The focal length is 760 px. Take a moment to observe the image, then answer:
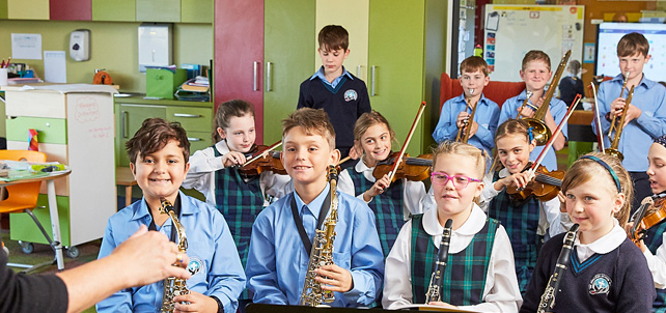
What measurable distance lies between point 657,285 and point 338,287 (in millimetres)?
1121

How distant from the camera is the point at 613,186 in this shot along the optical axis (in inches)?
84.2

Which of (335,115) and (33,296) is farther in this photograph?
(335,115)

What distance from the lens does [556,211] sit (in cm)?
303

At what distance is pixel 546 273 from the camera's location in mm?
2165

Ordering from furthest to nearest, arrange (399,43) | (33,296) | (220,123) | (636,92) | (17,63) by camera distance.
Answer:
(17,63), (399,43), (636,92), (220,123), (33,296)

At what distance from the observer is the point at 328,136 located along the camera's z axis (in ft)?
8.77

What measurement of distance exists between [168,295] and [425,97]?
3.39 meters

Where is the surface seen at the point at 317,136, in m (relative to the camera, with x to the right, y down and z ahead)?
(-0.05, -0.07, 2.61)

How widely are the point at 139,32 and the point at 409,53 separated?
282 centimetres

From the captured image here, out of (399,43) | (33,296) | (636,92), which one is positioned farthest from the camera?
(399,43)

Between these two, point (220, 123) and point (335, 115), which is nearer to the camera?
point (220, 123)

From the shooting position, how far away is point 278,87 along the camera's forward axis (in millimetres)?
5492

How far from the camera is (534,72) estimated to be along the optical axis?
4420 millimetres

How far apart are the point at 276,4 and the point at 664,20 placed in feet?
8.88

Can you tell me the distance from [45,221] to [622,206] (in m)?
3.72

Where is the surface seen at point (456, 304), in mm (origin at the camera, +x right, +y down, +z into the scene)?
(372, 443, 2283)

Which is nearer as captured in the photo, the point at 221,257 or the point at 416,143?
the point at 221,257

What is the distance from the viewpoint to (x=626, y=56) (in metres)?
4.18

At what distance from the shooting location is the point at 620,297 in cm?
203

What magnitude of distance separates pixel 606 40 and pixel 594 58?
14 cm

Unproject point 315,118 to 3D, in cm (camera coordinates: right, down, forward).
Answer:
(-6, -13, 272)

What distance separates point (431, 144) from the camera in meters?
5.41
